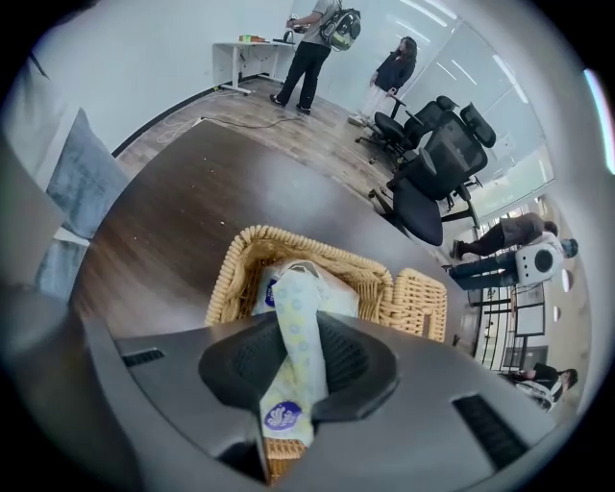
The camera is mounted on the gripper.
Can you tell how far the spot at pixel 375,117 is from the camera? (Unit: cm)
About 133 centimeters.
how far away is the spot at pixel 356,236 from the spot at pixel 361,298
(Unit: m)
About 0.11 meters.
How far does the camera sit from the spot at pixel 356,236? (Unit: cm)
About 23 centimeters.
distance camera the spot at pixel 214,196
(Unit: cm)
About 18 centimeters.
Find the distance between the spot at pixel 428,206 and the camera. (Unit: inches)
About 36 inches.
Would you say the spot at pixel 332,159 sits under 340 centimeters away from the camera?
Yes.
